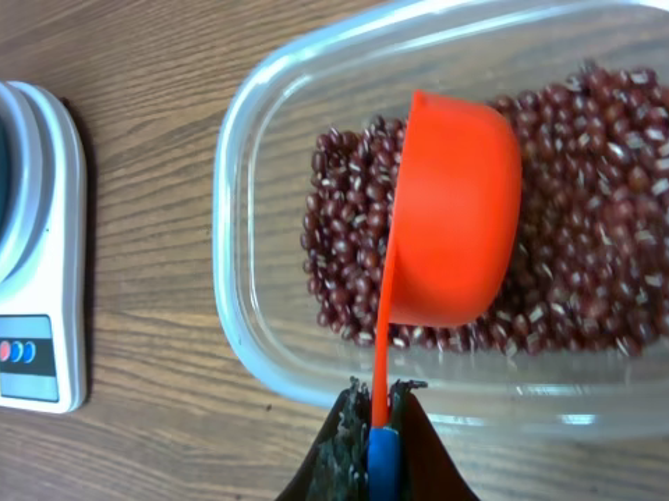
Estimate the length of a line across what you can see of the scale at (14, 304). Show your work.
Real size ≈ 21.1 cm
Edges: (17, 82), (17, 407)
Size in the image = 407 − 82 = 325 px
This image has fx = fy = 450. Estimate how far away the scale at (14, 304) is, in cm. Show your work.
Depth = focal length × real size / size in the image = 450 × 21.1 / 325 = 29.2 cm
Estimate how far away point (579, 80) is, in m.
0.14
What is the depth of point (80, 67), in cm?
31.6
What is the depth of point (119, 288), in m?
0.28
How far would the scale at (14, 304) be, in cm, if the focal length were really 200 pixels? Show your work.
Depth = focal length × real size / size in the image = 200 × 21.1 / 325 = 13.0 cm
